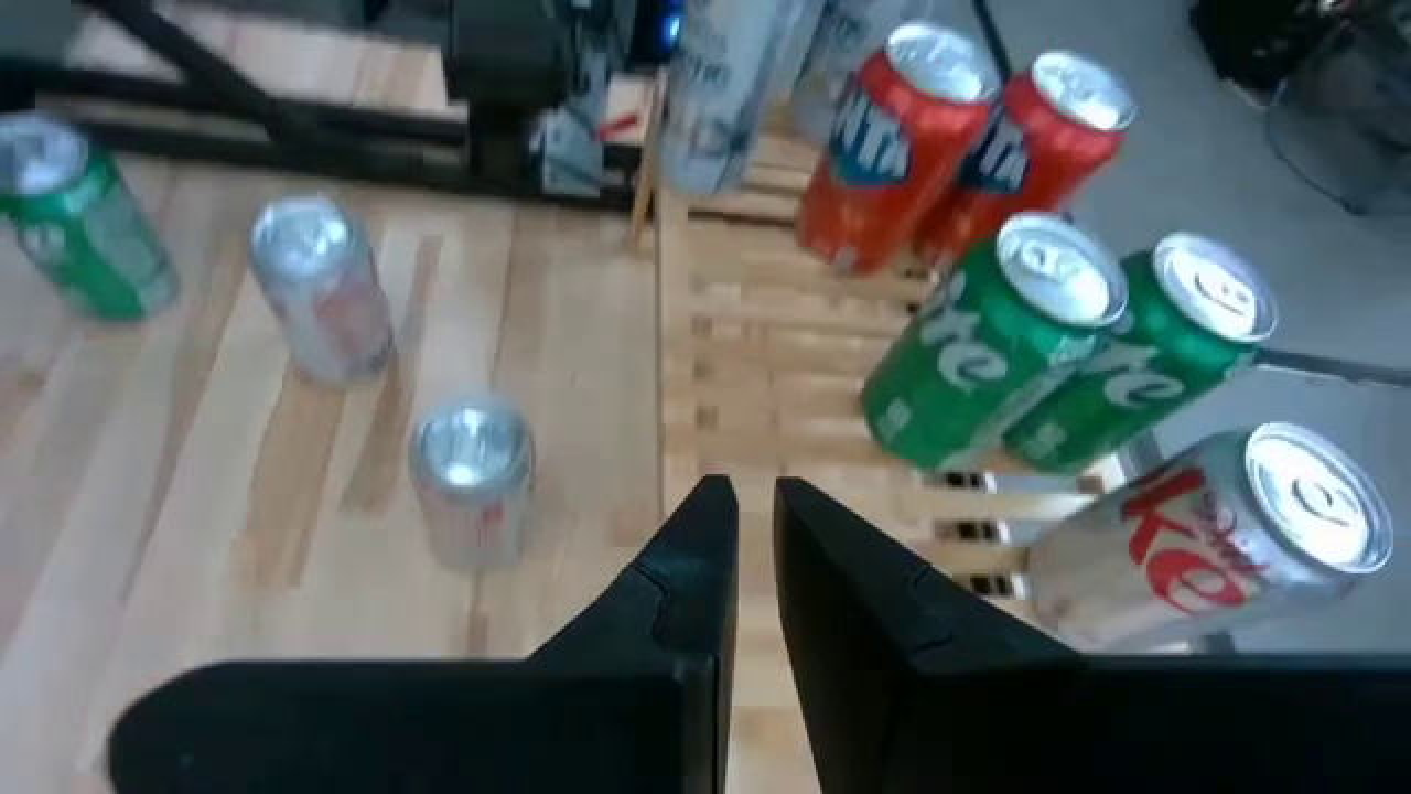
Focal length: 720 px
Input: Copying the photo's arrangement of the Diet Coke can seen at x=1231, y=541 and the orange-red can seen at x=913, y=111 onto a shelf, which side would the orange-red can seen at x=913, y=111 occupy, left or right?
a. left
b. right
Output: a
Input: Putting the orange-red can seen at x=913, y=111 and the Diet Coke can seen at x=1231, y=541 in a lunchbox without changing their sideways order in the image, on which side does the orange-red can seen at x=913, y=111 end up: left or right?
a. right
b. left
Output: b
